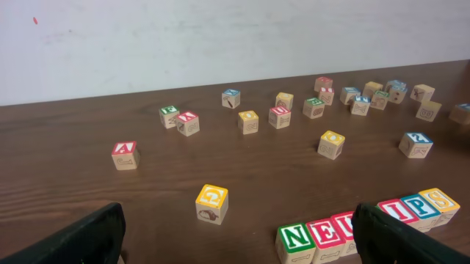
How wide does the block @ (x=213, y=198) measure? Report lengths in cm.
around 3.9 centimetres
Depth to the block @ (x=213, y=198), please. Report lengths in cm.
around 27.3 centimetres
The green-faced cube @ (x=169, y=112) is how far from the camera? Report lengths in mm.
around 440 millimetres
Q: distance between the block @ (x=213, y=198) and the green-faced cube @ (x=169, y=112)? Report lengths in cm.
around 22.3 centimetres
